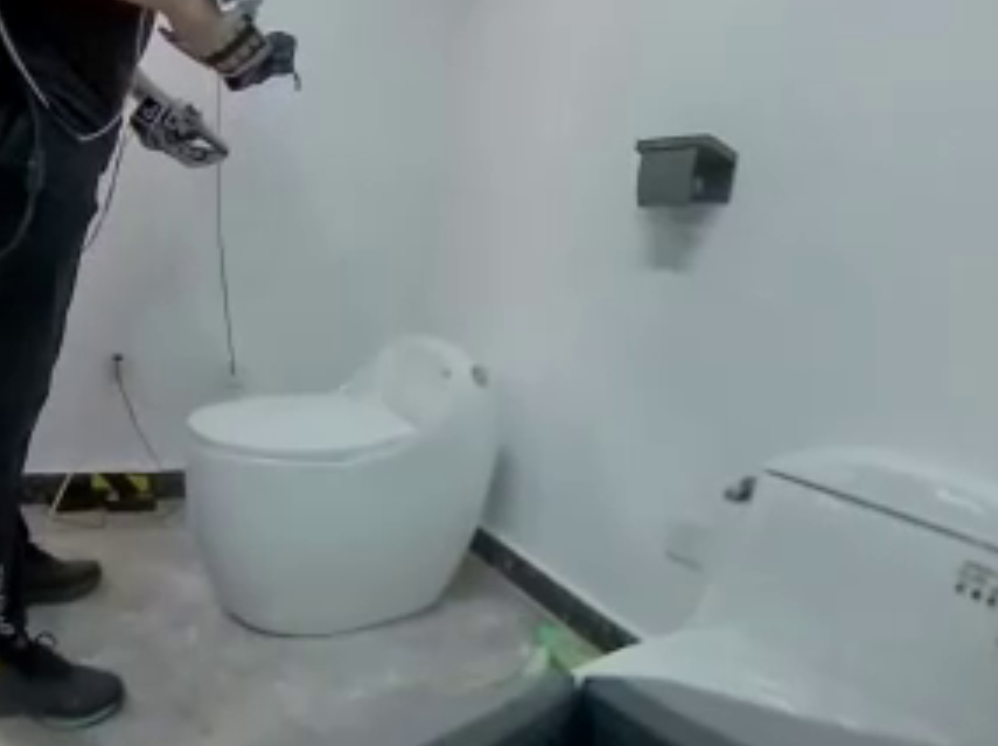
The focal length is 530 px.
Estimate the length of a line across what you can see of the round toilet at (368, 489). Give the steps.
Actual size: about 63.4 cm
Edges: (201, 548), (496, 446)
Size in pixels = sqrt((496 - 201)^2 + (548 - 446)^2) = 312 px
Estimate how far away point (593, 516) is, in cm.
119.6
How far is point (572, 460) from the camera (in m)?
1.239
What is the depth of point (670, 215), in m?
1.038
